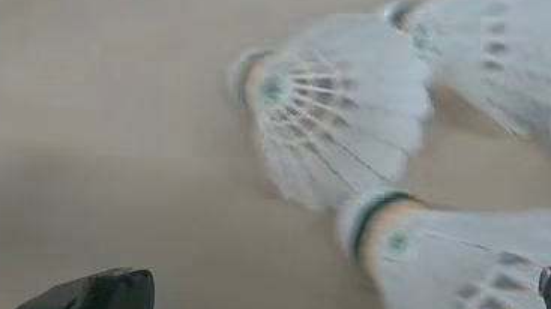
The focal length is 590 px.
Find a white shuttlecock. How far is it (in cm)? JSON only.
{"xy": [337, 101], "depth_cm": 19.9}
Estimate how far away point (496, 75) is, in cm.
20.1
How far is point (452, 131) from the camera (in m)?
0.207
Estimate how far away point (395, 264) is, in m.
0.153
